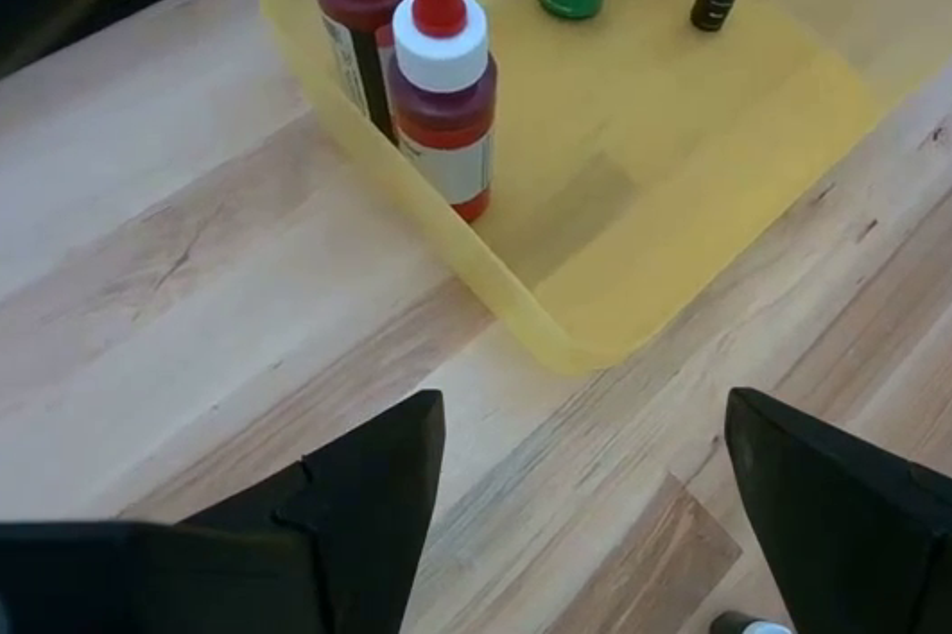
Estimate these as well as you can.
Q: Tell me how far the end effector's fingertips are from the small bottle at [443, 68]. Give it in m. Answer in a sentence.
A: From the fingertips, the distance to the small bottle at [443, 68] comes to 0.108m.
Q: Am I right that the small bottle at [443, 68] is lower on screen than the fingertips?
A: No.
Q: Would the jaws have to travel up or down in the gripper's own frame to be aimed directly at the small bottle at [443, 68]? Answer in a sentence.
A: For pointing at the small bottle at [443, 68], the required vertical shift in gripper coordinates is up.
